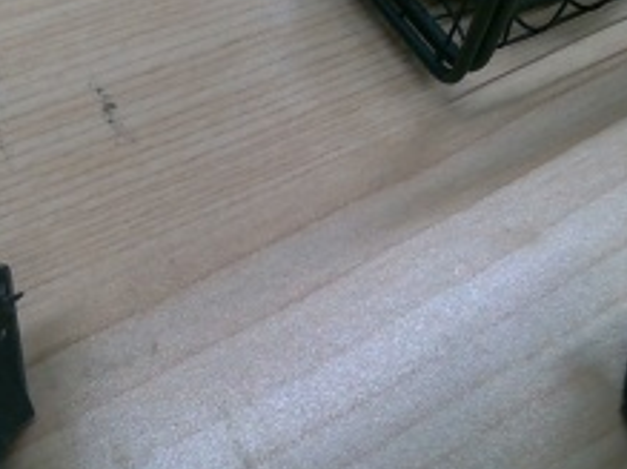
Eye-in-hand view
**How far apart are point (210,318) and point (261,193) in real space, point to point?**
0.026m

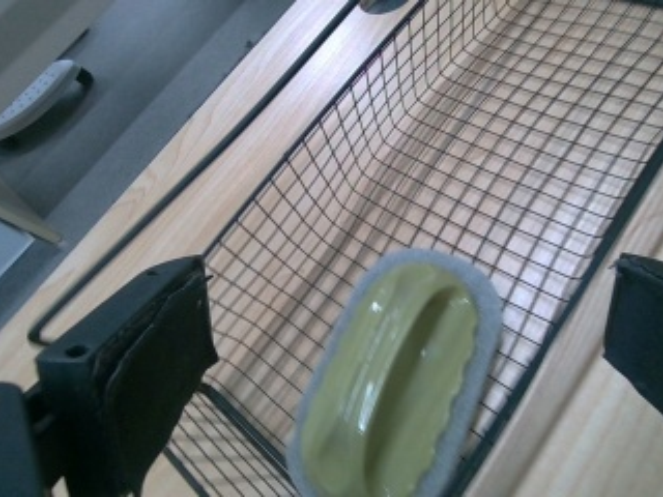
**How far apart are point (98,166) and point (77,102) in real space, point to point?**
0.372m

